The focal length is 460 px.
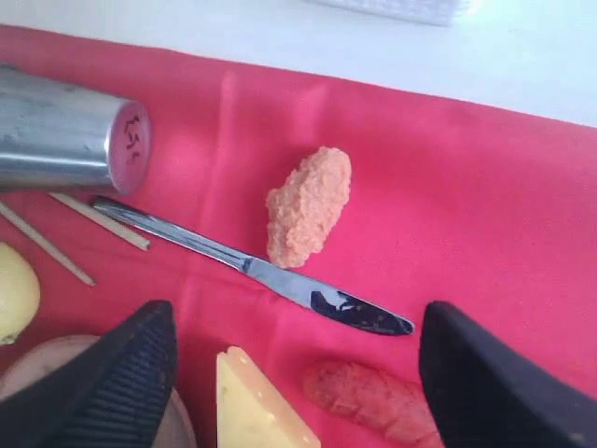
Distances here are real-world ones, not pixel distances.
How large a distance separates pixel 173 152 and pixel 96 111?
0.172 ft

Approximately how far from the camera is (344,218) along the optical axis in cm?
26.3

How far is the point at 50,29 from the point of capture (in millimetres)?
324

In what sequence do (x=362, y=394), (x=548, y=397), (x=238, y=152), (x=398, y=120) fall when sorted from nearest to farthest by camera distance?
(x=548, y=397) < (x=362, y=394) < (x=398, y=120) < (x=238, y=152)

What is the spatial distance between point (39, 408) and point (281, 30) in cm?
26.3

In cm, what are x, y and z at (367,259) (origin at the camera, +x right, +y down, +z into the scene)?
(3.9, 3.0, 25.8)

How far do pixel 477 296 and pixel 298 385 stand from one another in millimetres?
109

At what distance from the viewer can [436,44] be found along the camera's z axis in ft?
0.882

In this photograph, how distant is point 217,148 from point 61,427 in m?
0.229

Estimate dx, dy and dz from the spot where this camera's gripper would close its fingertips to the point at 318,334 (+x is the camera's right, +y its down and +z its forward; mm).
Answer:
(13, 41, 140)

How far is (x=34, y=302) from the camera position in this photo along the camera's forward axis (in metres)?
0.288

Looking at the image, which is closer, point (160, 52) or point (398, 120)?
point (398, 120)

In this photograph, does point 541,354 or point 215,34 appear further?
point 215,34

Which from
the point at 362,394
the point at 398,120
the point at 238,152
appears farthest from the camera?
the point at 238,152

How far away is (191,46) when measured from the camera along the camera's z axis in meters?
0.301

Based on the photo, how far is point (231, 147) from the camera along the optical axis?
0.281 metres

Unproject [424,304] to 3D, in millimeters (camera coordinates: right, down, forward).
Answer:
(69, 54, 250)

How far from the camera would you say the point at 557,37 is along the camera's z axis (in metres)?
0.256

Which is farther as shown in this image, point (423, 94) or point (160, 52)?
point (160, 52)

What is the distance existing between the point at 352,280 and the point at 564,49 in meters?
0.172

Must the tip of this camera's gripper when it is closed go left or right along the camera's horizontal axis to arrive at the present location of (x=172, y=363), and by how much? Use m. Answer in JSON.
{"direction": "left", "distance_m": 0.030}

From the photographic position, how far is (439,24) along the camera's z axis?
0.885ft

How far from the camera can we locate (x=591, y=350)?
0.231 meters

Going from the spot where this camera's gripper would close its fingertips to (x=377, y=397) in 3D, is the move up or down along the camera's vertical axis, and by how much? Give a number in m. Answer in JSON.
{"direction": "down", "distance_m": 0.063}

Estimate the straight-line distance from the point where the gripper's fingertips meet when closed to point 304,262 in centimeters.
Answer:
14.5

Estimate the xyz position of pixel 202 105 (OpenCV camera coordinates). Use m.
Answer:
(-0.058, -0.062, 0.284)

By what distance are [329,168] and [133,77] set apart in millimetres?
144
